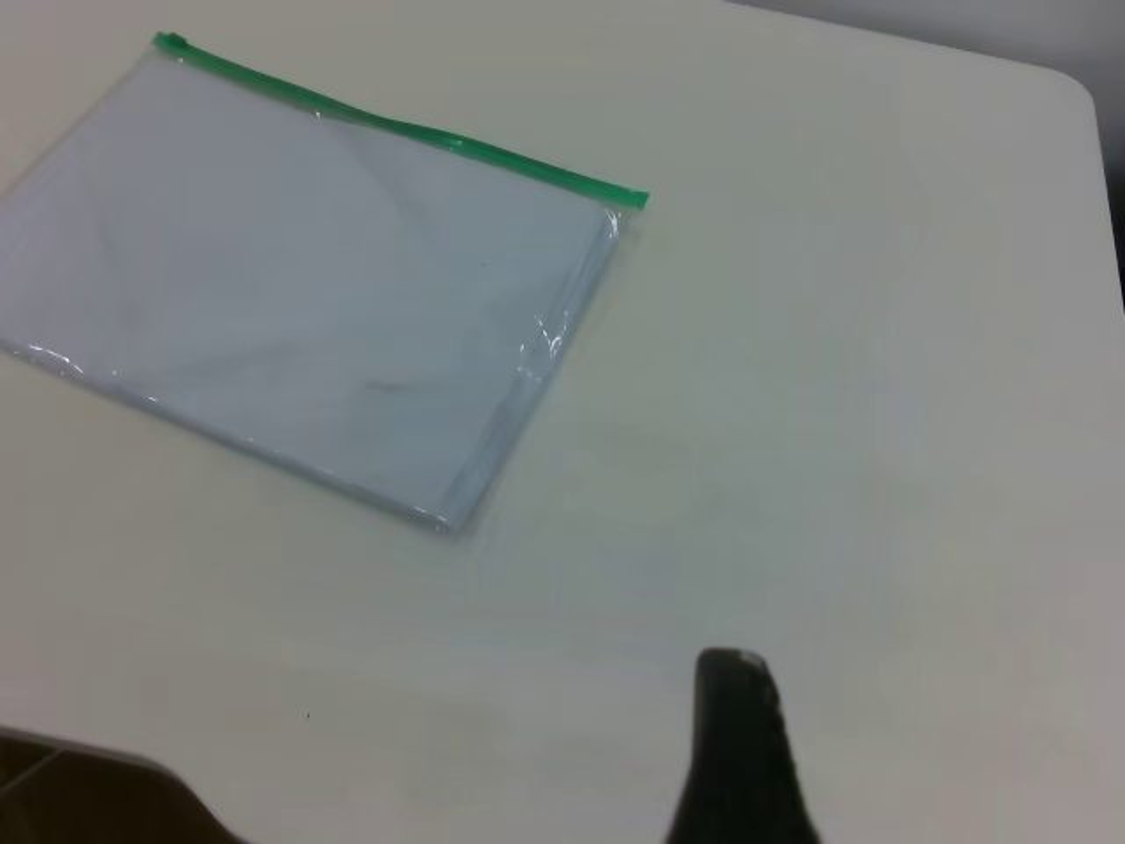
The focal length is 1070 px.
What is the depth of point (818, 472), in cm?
53.7
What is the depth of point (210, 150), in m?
0.616
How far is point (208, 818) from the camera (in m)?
0.433
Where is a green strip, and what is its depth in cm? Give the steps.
Position in the image: (169, 43)
Edges: (154, 43), (642, 207)
Apparent size = sqrt((642 - 154)^2 + (207 - 43)^2) = 515 px
True size ≈ 31.5 cm
Depth = focal length * true size / apparent size = 1070 * 31.5 / 515 = 65.4 cm
